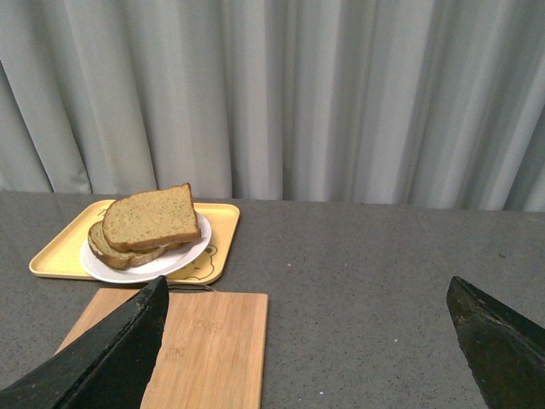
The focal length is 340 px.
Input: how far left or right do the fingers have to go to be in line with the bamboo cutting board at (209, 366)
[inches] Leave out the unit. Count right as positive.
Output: -3.1
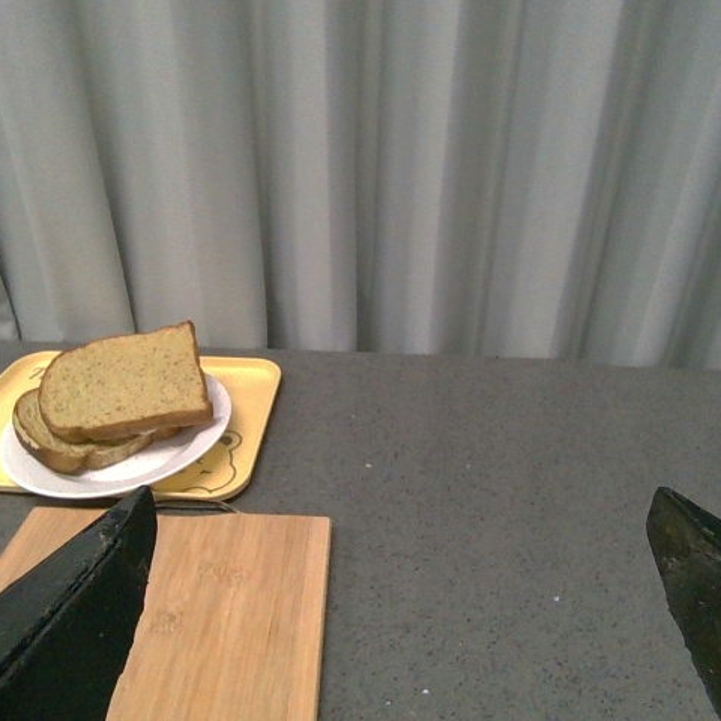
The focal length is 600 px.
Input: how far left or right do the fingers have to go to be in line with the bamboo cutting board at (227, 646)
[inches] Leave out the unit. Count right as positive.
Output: -3.1
